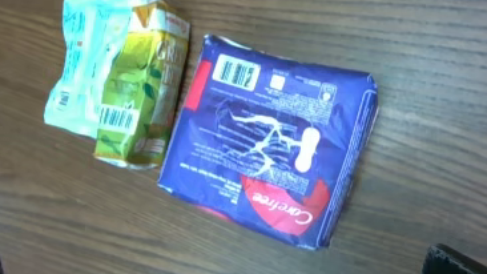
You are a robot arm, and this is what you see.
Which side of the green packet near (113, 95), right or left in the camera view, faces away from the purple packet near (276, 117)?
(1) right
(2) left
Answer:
(2) left
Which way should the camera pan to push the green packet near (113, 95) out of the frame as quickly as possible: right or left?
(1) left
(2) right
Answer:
(2) right
